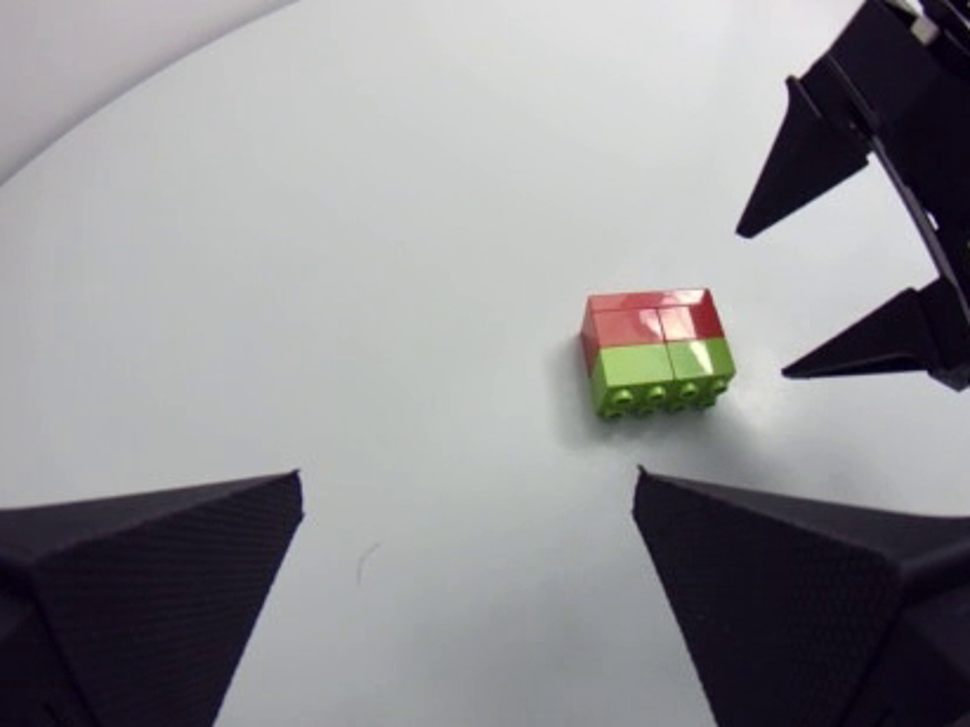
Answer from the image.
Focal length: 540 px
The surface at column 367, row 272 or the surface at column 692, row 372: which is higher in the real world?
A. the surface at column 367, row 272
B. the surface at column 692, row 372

B

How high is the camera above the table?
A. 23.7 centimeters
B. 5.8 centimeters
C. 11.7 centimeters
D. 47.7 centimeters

A

